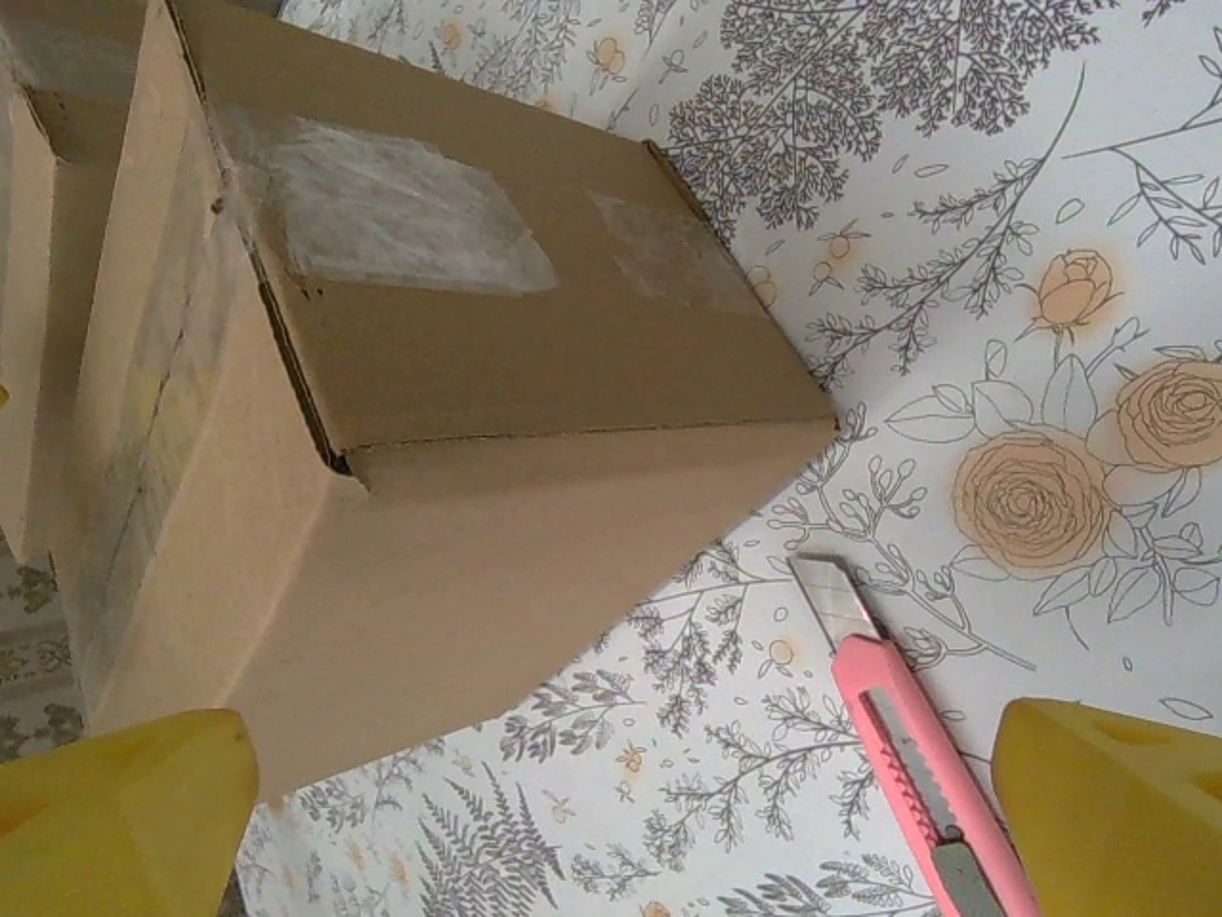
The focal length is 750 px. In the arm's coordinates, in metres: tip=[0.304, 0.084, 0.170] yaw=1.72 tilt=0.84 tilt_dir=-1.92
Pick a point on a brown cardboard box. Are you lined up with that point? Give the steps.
Brown cardboard box: pixel (434, 377)
Going straight down, the gripper lands at: (1019, 550)
Gap right in the image ≈ -0.057 m
Gap up in the image ≈ 0.048 m
Image right, in the arm's axes = (cos(yaw), sin(yaw)) = (cos(1.72), sin(1.72)) = (-0.149, 0.989)
Image up, in the arm's axes = (-sin(yaw), cos(yaw)) = (-0.989, -0.149)
Move = gap right × image right + gap up × image up = -0.057 × (-0.149, 0.989) + 0.048 × (-0.989, -0.149) = (-0.039, -0.064) m
Goal = tip + move = (0.304, 0.084) + (-0.039, -0.064) = (0.265, 0.020) m
Length of the move = √((-0.039)² + (-0.064)²) = 0.075 m
Lined up (within 0.02 m)? 0.075 ≥ 0.02, so no
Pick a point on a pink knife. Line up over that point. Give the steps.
Pink knife: pixel (965, 854)
Going straight down, the gripper lands at: (1019, 550)
Gap right in the image ≈ -0.010 m
Gap up in the image ≈ -0.089 m
Image right, in the arm's axes = (cos(yaw), sin(yaw)) = (cos(1.72), sin(1.72)) = (-0.149, 0.989)
Image up, in the arm's axes = (-sin(yaw), cos(yaw)) = (-0.989, -0.149)
Move = gap right × image right + gap up × image up = -0.010 × (-0.149, 0.989) + (-0.089) × (-0.989, -0.149) = (0.090, 0.003) m
Goal = tip + move = (0.304, 0.084) + (0.090, 0.003) = (0.394, 0.087) m
Length of the move = √(0.090² + 0.003²) = 0.090 m
Already lined up (within 0.02 m)? 0.090 ≥ 0.02, so no
